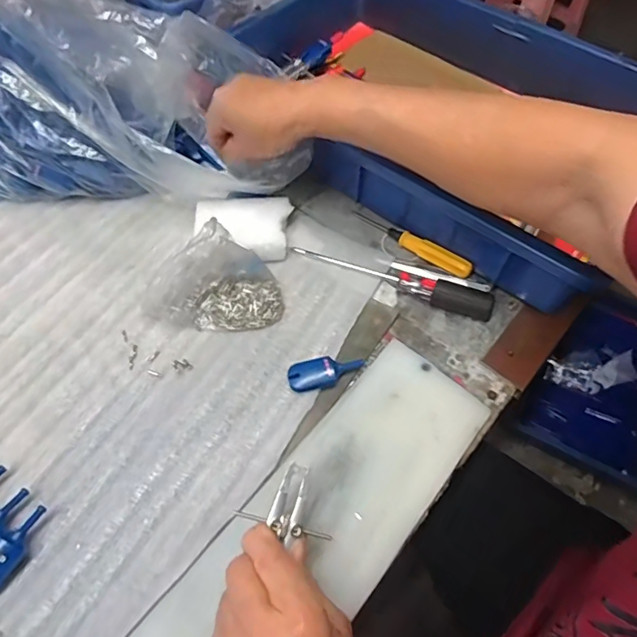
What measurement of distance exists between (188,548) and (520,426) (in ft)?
2.83

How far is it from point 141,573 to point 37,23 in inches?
16.16

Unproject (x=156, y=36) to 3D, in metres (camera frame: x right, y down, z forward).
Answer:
(-0.141, -0.245, 0.426)

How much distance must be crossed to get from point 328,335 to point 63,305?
22.1 cm

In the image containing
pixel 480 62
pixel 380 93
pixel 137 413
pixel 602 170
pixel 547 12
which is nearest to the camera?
pixel 602 170

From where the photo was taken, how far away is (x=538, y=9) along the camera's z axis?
1.81 metres

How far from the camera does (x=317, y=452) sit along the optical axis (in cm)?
34.2

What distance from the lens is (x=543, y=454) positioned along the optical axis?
3.405 feet

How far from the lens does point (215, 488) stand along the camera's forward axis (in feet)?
1.09

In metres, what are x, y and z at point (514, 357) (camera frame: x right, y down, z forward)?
(0.158, 0.031, 0.393)

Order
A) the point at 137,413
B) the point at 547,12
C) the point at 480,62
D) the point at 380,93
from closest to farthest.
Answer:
the point at 380,93
the point at 137,413
the point at 480,62
the point at 547,12

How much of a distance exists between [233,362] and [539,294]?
0.26m

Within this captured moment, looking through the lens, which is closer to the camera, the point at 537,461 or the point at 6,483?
the point at 6,483

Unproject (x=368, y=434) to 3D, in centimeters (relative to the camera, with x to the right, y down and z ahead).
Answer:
(3.6, 8.3, 35.2)

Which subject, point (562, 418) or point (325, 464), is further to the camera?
point (562, 418)

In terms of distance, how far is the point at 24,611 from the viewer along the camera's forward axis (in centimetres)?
29.4

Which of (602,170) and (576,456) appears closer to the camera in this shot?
(602,170)

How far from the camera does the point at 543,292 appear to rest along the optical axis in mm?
414

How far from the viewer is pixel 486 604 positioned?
0.49 m

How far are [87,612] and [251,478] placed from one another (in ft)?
0.40

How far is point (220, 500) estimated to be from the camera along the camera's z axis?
0.33 meters

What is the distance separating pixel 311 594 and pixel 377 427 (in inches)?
5.08

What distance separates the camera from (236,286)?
40.3 centimetres
